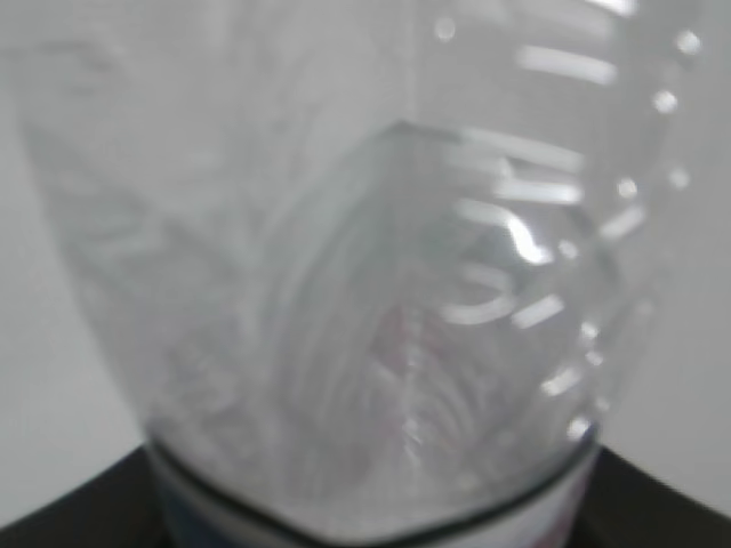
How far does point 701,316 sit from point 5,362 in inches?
14.70

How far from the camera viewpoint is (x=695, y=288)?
32.4 centimetres

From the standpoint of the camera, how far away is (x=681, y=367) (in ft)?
1.041

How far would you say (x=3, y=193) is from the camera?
0.913 feet

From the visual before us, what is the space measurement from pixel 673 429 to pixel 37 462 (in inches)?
13.85

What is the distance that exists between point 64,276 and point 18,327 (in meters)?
0.040

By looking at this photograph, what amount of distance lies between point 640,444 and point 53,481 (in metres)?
0.334

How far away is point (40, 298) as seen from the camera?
307 mm

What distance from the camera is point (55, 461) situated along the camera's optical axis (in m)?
0.325

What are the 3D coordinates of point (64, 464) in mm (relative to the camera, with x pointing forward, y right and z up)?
(333, -179, -124)

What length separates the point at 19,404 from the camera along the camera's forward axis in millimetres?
296

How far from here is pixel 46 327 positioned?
312 millimetres

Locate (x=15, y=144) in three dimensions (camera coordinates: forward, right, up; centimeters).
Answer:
(28.5, -17.8, 5.5)

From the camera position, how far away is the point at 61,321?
0.324 metres

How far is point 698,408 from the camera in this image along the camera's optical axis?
0.311 metres

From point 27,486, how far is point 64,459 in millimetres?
29

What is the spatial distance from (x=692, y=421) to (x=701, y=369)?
0.096 ft

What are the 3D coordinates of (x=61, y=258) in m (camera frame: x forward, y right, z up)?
(0.320, -0.174, -0.003)
